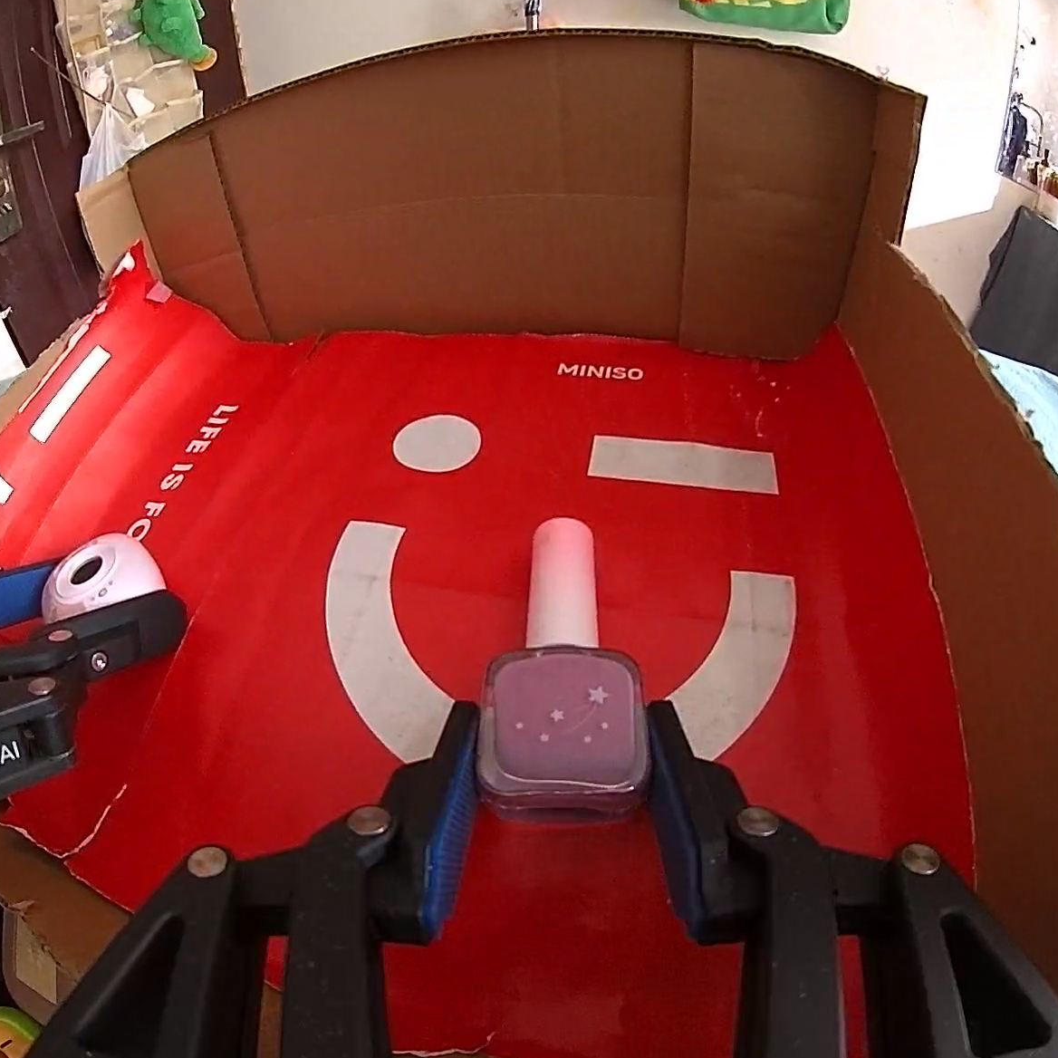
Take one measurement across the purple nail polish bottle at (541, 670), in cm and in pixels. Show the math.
True span ≈ 3.3 cm
Endpoints: (486, 670), (639, 670)
Span in the image = 639 − 486 = 153 px
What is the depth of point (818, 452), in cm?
18.1
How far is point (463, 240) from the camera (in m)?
0.201
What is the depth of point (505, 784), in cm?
10.2
